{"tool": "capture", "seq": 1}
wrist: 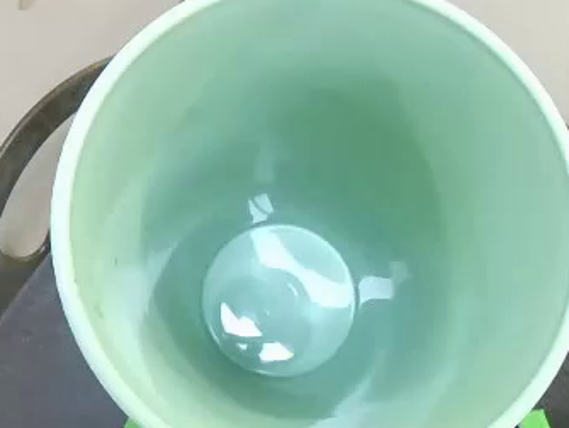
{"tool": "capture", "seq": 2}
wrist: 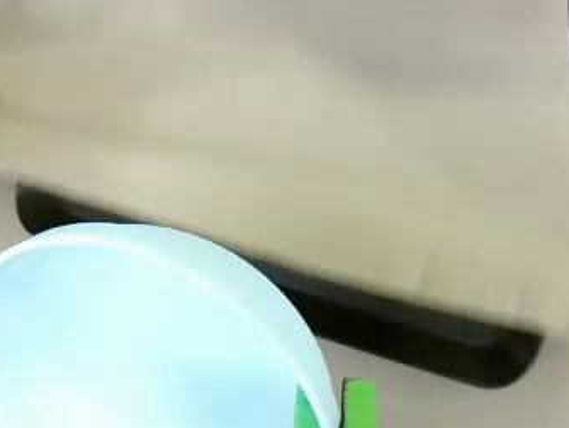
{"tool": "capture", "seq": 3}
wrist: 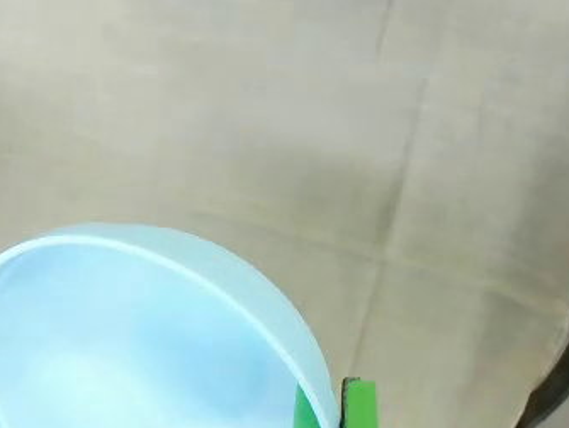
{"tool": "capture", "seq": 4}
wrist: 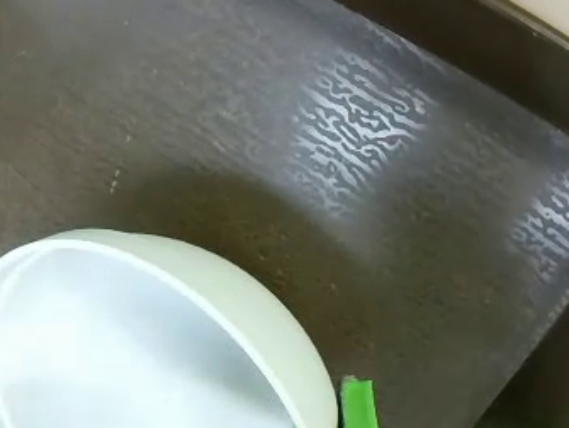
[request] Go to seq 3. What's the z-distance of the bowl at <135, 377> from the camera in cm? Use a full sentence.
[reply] The photo places the bowl at <135, 377> at a depth of 16.7 centimetres.
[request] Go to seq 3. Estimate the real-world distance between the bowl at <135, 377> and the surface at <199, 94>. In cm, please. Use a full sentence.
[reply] The Euclidean distance from the bowl at <135, 377> to the surface at <199, 94> measures 14.0 centimetres.
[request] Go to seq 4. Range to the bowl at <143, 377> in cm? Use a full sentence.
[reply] The range from the camera to the bowl at <143, 377> is 16.7 centimetres.
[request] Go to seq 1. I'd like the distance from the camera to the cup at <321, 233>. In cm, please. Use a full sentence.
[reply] Relative to the camera, the cup at <321, 233> sits at a depth of 21.7 centimetres.
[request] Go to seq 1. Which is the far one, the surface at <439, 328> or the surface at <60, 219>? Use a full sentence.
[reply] Looking at the surface at <439, 328> and the surface at <60, 219>, the one further back is the surface at <439, 328>.
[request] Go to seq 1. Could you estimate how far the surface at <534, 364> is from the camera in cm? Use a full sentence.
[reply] Measured from the camera, the surface at <534, 364> is 9.4 centimetres away.
